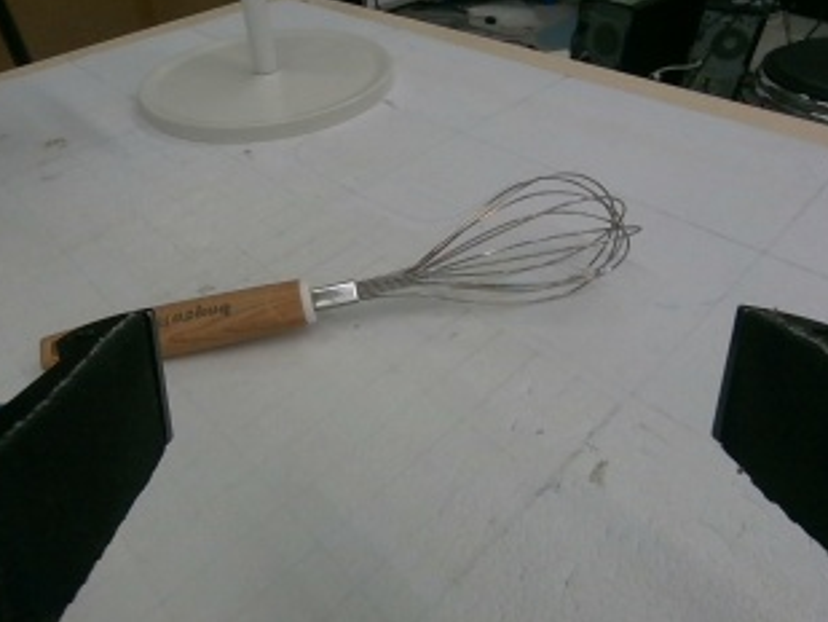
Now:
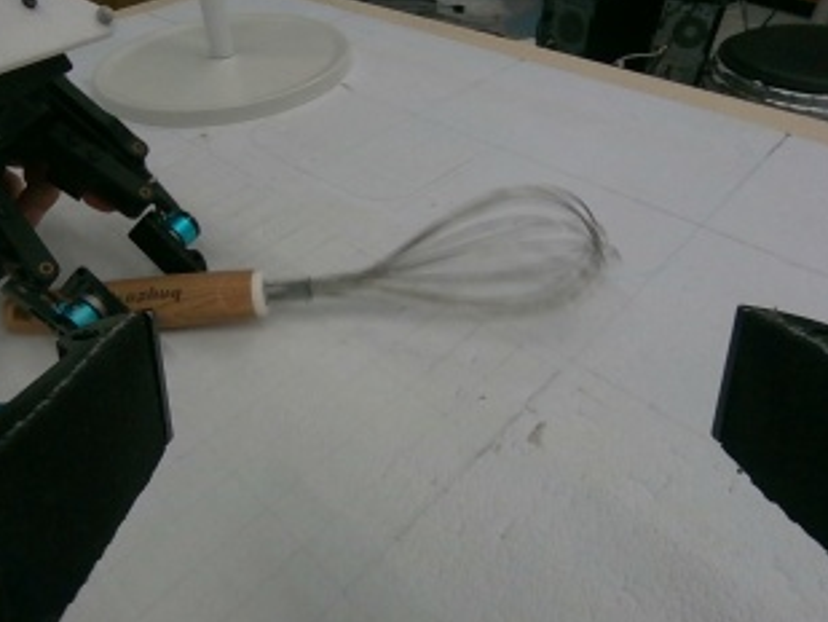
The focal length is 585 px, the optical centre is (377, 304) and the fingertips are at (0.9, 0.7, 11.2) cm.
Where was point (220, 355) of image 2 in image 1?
[270, 378]
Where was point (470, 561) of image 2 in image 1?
[533, 609]
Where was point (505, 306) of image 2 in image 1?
[560, 335]
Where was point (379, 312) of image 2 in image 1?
[430, 337]
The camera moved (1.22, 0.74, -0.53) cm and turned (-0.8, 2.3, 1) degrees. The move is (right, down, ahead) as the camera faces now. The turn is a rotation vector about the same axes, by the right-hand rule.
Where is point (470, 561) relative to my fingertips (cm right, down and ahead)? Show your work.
Same point in image 1: (533, 609)
Lens distortion: small
Corrected for the turn = (533, 609) rotated by (0.8, -2.3, -1) degrees = (512, 593)
Disparity in x = 512 − 470 = 42 px
Pixels from centre = 512 − 377 = 135 px
Depth = (focal length × move right − pixels from centre × move ahead) / disparity = (585 × 1.22 − 135 × (-0.53)) / 42 = (713.7 − (-71.55)) / 42 = 785.25 / 42 = 18.7 cm
Right of the camera = (x − centre x) × depth / focal length = (470 − 377) × 18.7 / 585 = 3.0 cm
Down from the camera = (y − centre y) × depth / focal length = (561 − 304) × 18.7 / 585 = 8.2 cm
From the fingertips = (right, down, depth) − fingertips = (3.0, 8.2, 18.7) − (0.9, 0.7, 11.2) = (2.1, 7.5, 7.5) cm
Between the fingers? no
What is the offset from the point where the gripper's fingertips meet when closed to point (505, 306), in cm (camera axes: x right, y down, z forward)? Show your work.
Same point in image 1: (560, 335)
Lens distortion: small
Corrected for the turn = (560, 335) rotated by (0.8, -2.3, -1) degrees = (535, 324)
Disparity in x = 535 − 505 = 30 px
Pixels from centre = 535 − 377 = 158 px
Depth = (focal length × move right − pixels from centre × move ahead) / disparity = (585 × 1.22 − 158 × (-0.53)) / 30 = (713.7 − (-83.74)) / 30 = 797.44 / 30 = 26.6 cm
Right of the camera = (x − centre x) × depth / focal length = (505 − 377) × 26.6 / 585 = 5.8 cm
Down from the camera = (y − centre y) × depth / focal length = (306 − 304) × 26.6 / 585 = 0.1 cm
From the fingertips = (right, down, depth) − fingertips = (5.8, 0.1, 26.6) − (0.9, 0.7, 11.2) = (4.9, -0.6, 15.4) cm
Between the fingers? no
